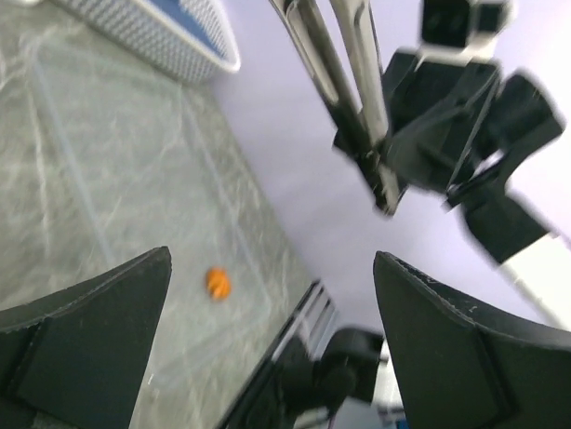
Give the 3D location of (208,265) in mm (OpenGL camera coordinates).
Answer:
(-101, -68, -481)

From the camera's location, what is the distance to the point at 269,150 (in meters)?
0.727

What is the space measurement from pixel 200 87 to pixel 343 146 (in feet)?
1.704

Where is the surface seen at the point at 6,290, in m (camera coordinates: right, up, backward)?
(-0.208, -0.057, -0.269)

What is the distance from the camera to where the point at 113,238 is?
370 millimetres

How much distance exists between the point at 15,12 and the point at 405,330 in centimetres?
49.1

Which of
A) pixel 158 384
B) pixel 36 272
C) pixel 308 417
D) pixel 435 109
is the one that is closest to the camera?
pixel 435 109

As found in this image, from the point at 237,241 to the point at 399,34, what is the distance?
1.452 feet

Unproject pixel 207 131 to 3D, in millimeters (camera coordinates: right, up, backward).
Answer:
(-135, 143, -630)

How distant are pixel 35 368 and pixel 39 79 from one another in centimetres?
40.4

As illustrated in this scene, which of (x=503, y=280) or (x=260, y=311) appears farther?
(x=503, y=280)

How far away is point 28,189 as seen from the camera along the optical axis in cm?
31.5

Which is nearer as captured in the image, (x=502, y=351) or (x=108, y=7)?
(x=502, y=351)

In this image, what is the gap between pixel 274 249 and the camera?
25.88 inches

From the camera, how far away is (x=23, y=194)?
0.309 metres

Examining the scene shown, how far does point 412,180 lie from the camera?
0.250 m

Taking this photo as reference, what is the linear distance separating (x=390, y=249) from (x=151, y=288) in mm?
622

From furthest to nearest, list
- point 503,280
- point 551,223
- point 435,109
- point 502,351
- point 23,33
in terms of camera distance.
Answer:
point 503,280, point 551,223, point 23,33, point 435,109, point 502,351

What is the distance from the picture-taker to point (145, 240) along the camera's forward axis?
1.329 feet

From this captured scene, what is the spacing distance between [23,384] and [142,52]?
1.851 ft

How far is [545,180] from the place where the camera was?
56.8 cm

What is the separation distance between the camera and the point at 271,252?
0.642 metres
